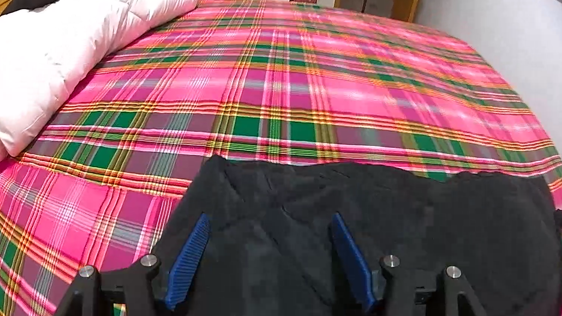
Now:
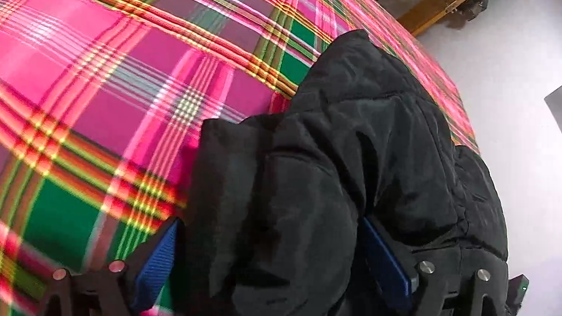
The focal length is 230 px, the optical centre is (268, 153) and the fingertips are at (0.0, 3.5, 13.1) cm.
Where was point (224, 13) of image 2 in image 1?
[173, 151]
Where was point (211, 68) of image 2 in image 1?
[168, 208]
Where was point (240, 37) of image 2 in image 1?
[186, 169]
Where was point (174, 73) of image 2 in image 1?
[146, 222]
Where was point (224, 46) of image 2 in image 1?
[175, 185]
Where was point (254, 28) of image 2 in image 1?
[197, 153]
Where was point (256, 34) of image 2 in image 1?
[199, 158]
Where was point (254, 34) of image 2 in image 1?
[198, 158]
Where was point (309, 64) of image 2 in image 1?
[251, 159]
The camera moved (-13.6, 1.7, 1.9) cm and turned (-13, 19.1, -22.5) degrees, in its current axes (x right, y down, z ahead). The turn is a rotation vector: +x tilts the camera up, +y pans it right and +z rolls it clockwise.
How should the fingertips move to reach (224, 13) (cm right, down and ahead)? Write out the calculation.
In image 1: (173, 151)
Lens distortion: noticeable, but triangulation still works here
With the camera's turn undone = (173, 151) rotated by (13, -19.1, 22.5) degrees = (80, 26)
Shift in x = 80 - 224 = -144 px
Pixels from centre = 80 - 268 = -188 px
Depth = (focal length · move right - pixels from centre · move ahead) / shift = (230 · (-13.6) - (-188) · 1.9) / (-144) = (-3128 - (-357.2)) / (-144) = -2770.8 / (-144) = 19.2 cm
Right of the camera ≈ -4.3 cm
Down from the camera ≈ -13.8 cm
From the fingertips = (right, down, depth) - fingertips = (-4.3, -13.8, 19.2) - (0.0, 3.5, 13.1) = (-4.3, -17.3, 6.1) cm
Between the fingers? no
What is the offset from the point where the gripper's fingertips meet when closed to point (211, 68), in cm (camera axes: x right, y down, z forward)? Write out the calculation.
In image 1: (168, 208)
Lens distortion: too large to triangulate
Depth by eye ≈ 15.8 cm
Right of the camera ≈ -4.2 cm
Down from the camera ≈ -6.3 cm
From the fingertips = (right, down, depth) - fingertips = (-4.2, -6.3, 15.8) - (0.0, 3.5, 13.1) = (-4.2, -9.8, 2.7) cm
Between the fingers? no
